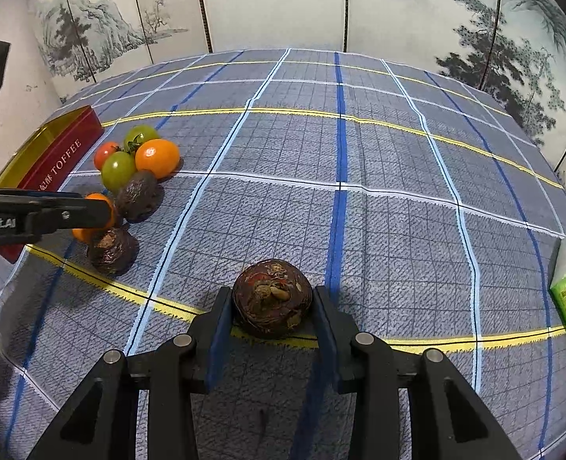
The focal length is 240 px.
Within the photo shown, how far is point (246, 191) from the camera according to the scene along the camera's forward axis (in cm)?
17.3

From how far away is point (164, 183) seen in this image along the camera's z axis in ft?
0.604

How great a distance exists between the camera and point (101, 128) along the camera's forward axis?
0.257 m

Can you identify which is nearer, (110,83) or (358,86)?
(358,86)

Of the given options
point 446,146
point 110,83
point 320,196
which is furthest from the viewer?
point 110,83

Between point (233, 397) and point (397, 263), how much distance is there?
4.71 inches

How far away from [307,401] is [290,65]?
0.445 meters

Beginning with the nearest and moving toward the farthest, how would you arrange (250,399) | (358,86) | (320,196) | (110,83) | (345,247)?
(250,399) → (345,247) → (320,196) → (358,86) → (110,83)

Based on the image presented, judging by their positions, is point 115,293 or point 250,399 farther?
point 115,293

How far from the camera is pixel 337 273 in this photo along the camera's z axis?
0.441 ft

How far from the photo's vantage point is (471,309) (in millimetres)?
114

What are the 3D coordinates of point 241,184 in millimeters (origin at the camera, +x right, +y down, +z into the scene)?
(-31, -34, 177)

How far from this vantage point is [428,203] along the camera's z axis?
0.163 meters

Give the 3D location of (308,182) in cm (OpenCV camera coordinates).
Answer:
(1.9, -3.5, 17.7)

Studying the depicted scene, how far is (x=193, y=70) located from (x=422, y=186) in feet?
1.474

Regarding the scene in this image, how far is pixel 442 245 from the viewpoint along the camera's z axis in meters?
0.142

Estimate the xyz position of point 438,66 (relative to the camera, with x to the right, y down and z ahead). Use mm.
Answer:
(519, -535, 532)

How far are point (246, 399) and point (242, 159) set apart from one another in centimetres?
17.4

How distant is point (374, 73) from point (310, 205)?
1.107 feet

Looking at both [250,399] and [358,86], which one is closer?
[250,399]

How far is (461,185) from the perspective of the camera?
0.175 meters

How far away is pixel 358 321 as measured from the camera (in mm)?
118

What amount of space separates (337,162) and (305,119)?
76 mm
